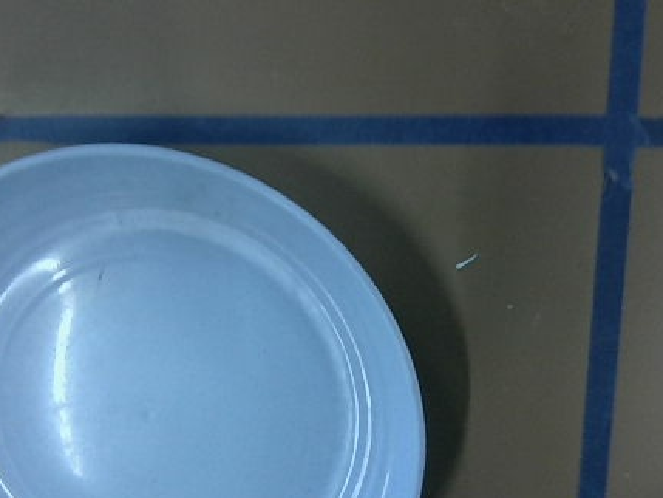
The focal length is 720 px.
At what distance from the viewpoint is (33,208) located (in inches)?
9.54

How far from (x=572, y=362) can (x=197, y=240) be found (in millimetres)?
138

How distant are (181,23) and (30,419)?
154 mm

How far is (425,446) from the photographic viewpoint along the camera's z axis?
0.261m

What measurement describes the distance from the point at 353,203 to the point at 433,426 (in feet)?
0.281

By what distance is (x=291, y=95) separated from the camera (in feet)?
0.806

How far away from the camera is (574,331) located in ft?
0.824

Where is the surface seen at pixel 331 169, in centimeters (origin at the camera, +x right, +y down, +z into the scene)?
(0.0, -2.7, 24.9)

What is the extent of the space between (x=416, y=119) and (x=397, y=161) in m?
0.015

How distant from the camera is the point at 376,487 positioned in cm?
25.2

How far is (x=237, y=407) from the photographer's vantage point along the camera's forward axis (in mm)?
259

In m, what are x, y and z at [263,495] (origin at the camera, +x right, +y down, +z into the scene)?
(-0.025, 0.091, 0.263)

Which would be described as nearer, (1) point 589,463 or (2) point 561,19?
(2) point 561,19

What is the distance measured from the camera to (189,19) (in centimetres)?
24.4

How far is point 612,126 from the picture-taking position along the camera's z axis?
24.1cm

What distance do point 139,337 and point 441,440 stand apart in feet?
0.378

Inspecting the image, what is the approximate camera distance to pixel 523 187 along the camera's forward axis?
245mm

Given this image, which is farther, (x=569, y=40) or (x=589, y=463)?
(x=589, y=463)

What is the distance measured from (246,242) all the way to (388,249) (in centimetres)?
4.9

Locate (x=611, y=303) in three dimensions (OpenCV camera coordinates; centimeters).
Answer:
(9.6, 1.9, 24.9)
